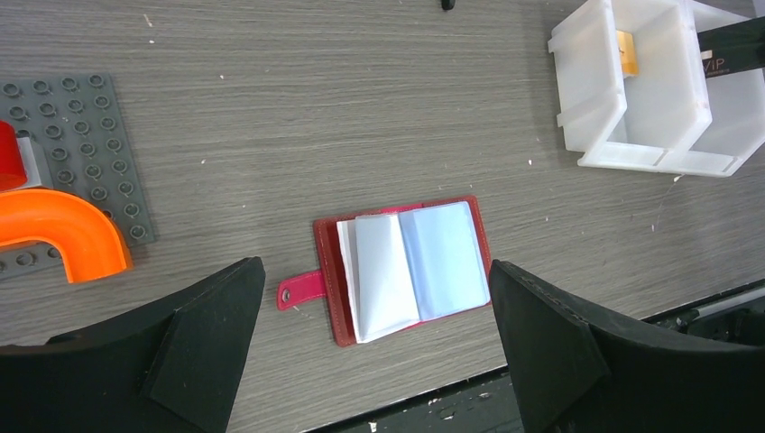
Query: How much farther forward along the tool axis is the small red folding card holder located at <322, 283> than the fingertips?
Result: Roughly 8.0 cm.
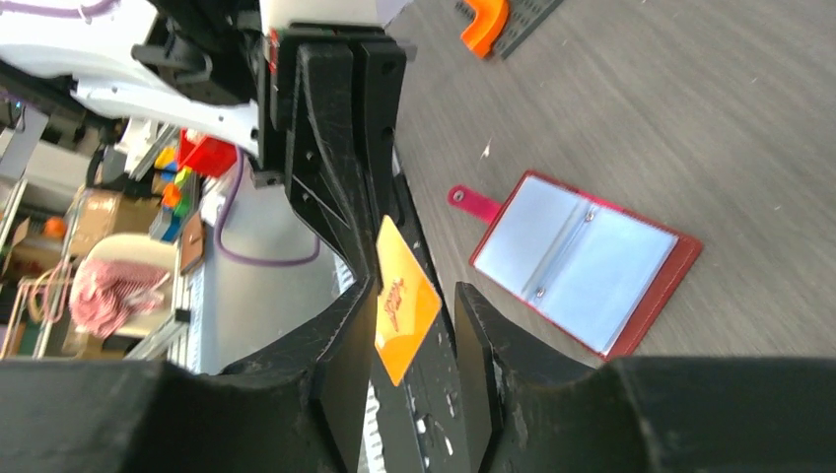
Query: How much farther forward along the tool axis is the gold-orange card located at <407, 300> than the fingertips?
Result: Roughly 2.2 cm.
